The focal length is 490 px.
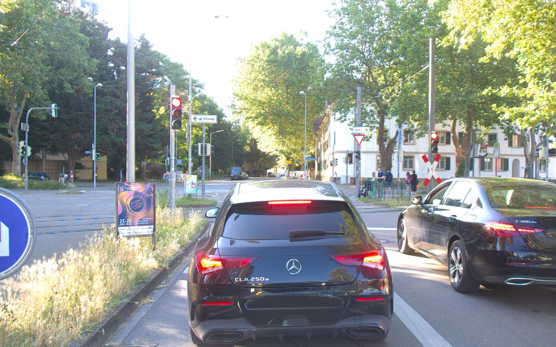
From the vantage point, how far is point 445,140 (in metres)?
58.8

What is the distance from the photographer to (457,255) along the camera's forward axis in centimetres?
640

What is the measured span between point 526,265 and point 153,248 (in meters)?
5.73

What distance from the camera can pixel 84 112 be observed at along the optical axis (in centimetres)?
5310

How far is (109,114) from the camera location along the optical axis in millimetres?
54978

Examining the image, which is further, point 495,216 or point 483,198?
point 483,198

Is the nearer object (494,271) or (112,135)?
(494,271)

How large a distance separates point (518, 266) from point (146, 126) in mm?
56862

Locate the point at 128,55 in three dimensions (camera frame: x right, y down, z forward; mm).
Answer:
(-2528, -1907, 8260)

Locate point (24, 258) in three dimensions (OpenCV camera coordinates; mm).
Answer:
(-1843, 590, 3560)

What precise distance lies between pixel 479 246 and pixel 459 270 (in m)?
0.64

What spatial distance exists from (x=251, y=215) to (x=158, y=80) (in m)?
74.4

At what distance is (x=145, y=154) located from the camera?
61.3 metres

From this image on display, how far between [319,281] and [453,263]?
11.9 ft

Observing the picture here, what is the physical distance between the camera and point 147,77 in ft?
204

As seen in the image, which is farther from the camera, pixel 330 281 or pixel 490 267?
pixel 490 267

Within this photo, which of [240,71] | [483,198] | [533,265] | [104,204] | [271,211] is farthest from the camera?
[240,71]

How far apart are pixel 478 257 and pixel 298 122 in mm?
59119

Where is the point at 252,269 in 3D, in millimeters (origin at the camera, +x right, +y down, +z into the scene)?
(-187, 667, 3555)

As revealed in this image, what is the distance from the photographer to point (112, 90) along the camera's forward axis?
184 ft

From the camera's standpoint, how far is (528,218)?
5.33 metres

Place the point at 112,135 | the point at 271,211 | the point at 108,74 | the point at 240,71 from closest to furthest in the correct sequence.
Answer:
1. the point at 271,211
2. the point at 112,135
3. the point at 108,74
4. the point at 240,71

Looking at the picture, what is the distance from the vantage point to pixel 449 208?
22.7ft
